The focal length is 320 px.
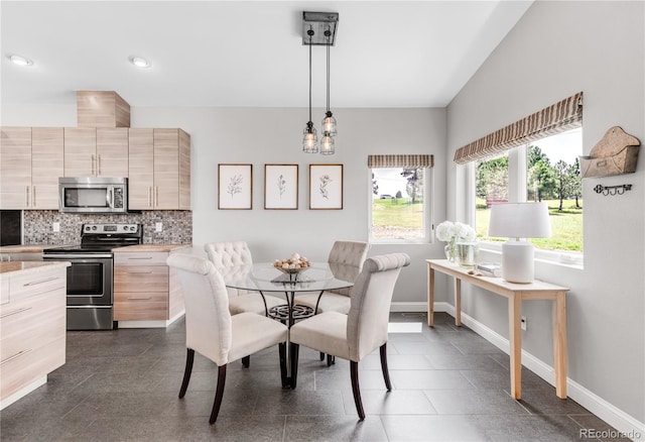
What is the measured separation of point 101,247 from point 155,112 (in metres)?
1.81

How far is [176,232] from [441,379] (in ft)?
11.3

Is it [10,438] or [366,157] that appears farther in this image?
[366,157]

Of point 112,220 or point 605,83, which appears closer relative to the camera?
point 605,83

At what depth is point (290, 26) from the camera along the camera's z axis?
106 inches

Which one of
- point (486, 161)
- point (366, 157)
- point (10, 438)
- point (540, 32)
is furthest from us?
point (366, 157)

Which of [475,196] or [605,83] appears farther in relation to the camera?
[475,196]

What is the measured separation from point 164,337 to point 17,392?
1.25 m

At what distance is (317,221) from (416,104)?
1969mm

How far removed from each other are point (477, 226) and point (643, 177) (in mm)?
1948

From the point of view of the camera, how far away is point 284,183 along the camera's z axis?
4.09 m

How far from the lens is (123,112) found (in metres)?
3.90

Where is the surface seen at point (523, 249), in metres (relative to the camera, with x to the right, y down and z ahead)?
(1.45, 0.21, 2.27)

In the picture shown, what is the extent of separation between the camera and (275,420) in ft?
6.25

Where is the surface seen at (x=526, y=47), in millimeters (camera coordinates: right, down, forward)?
(1662, -1407, 2566)

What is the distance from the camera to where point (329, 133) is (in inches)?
96.9

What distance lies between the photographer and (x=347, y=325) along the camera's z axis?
1946 millimetres

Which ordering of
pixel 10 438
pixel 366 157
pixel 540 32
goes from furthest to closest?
pixel 366 157, pixel 540 32, pixel 10 438

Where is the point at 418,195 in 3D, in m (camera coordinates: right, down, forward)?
(1.30, -0.35, 4.27)

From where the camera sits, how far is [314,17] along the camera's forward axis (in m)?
2.54

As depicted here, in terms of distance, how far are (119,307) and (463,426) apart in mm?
3458

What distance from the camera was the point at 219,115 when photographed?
4.11 metres

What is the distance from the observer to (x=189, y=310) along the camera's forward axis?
204 cm
